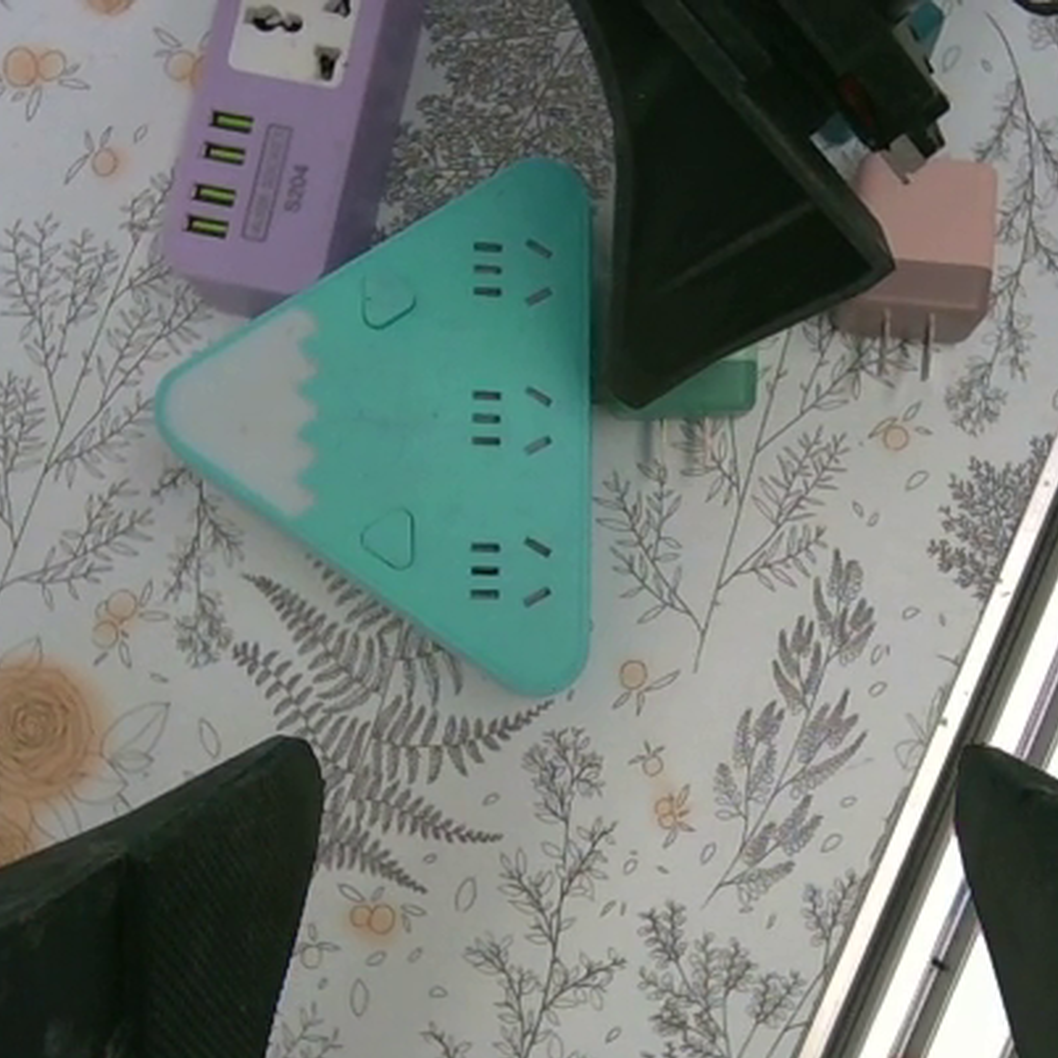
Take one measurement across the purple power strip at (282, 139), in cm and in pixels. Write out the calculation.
Real size ≈ 5.6 cm
Opposite edges: (190, 118), (387, 164)
Apparent size = √((387 − 190)² + (164 − 118)²) = 202 px
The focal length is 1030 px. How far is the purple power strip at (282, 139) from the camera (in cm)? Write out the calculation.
Distance from the camera = focal length × real size ÷ apparent size = 1030 × 5.6 ÷ 202 = 28.6 cm
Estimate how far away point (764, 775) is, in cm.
31.0
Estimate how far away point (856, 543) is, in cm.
31.2
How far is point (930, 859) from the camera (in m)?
0.31
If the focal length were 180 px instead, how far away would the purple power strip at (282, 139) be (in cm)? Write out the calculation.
Distance from the camera = focal length × real size ÷ apparent size = 180 × 5.6 ÷ 202 = 5.0 cm
